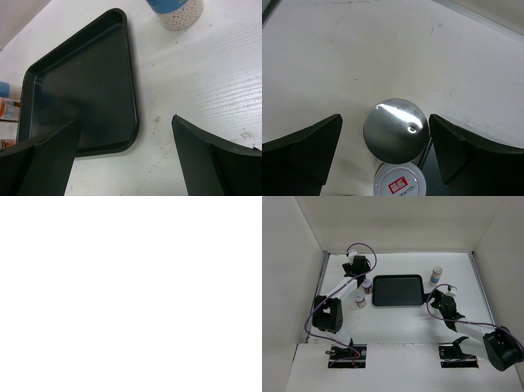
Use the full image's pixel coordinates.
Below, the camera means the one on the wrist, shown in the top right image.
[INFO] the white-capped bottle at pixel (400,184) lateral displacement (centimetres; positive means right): +1.7
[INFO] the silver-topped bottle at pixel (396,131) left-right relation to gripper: right
